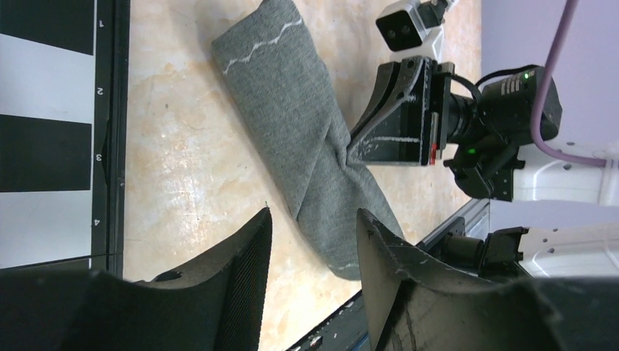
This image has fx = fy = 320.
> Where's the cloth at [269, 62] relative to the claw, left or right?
left
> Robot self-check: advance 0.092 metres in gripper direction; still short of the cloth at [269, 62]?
yes
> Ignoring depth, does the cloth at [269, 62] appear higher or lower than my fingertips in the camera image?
higher
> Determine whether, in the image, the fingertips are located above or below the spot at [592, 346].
above
